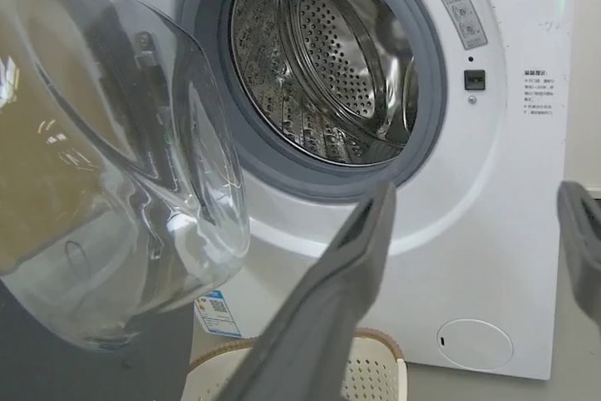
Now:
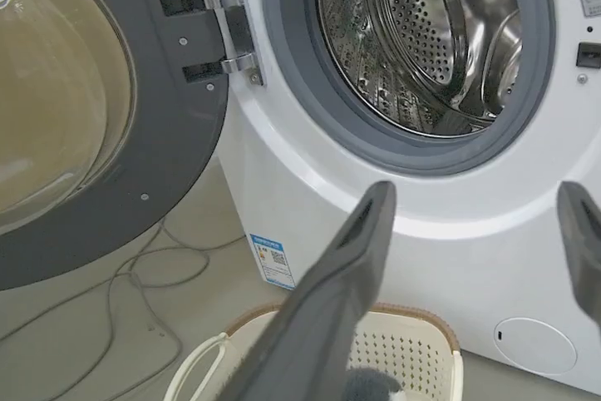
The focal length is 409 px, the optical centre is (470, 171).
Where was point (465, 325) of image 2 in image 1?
[407, 337]
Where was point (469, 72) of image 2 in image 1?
[390, 104]
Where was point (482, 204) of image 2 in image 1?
[407, 220]
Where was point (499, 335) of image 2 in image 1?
[441, 341]
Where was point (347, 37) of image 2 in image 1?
[267, 82]
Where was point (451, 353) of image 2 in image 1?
[396, 363]
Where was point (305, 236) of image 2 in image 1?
[243, 280]
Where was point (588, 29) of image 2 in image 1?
[470, 59]
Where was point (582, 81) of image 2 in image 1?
[472, 101]
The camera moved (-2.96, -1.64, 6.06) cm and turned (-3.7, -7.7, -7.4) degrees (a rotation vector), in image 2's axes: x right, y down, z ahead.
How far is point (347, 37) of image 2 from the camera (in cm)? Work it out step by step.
Match in image 1: (267, 82)
Lens distortion: small
With the camera's turn undone = (267, 82) rotated by (3.7, 7.7, 7.4) degrees = (343, 38)
Parallax in x = 343 - 347 = -4 px, too small to triangulate
Estimated depth ≈ 58.5 cm
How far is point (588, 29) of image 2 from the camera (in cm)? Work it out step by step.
Match in image 1: (470, 59)
Lens distortion: small
With the camera's turn undone = (470, 59) rotated by (3.7, 7.7, 7.4) degrees = (542, 33)
Parallax in x = 542 - 588 = -46 px
Pixels from centre = 542 - 470 = 72 px
Depth = (focal length × move right - pixels from centre × move ahead) / parallax = (409 × (-2.96) - 72 × 6.06) / (-46) = (-1210.64 - 436.32) / (-46) = -1646.96 / (-46) = 35.8 cm
